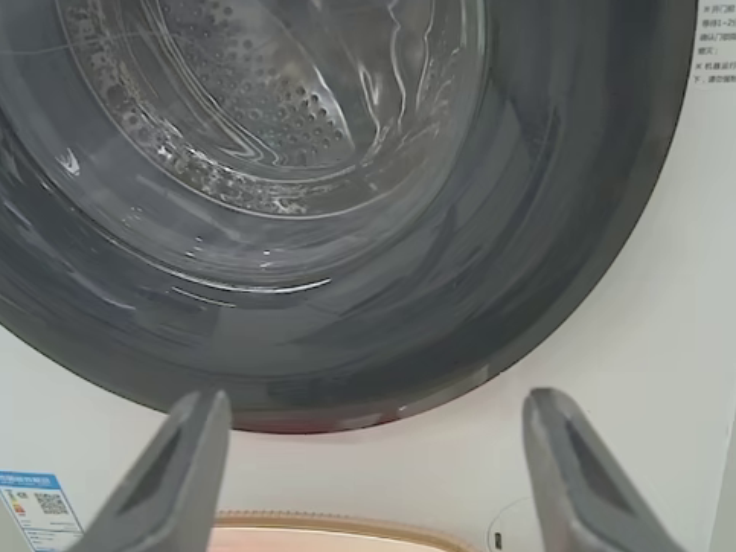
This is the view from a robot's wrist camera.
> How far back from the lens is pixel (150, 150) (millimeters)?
533
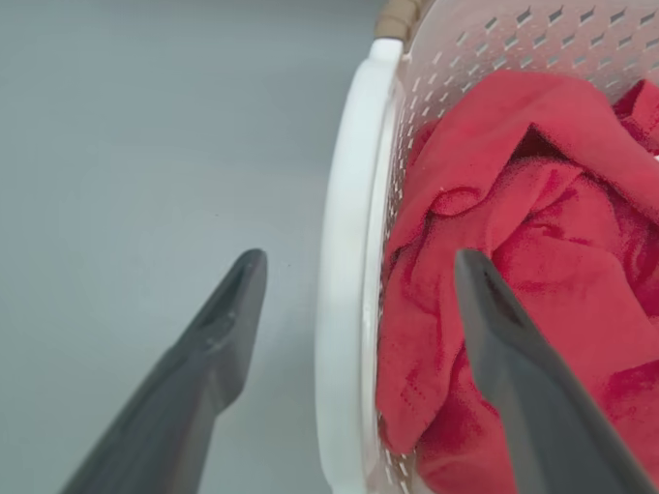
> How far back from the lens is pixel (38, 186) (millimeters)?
273
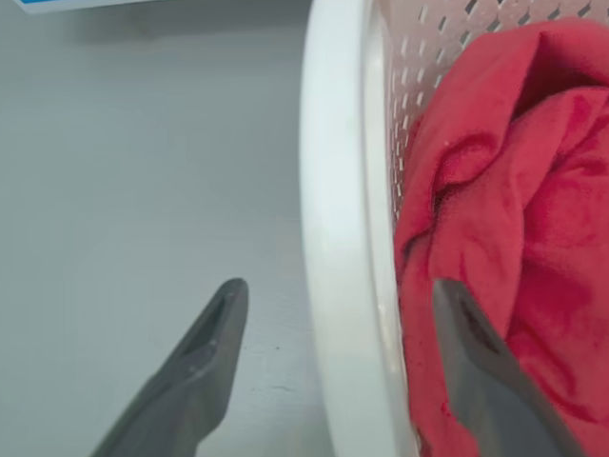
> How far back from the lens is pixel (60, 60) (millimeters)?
302
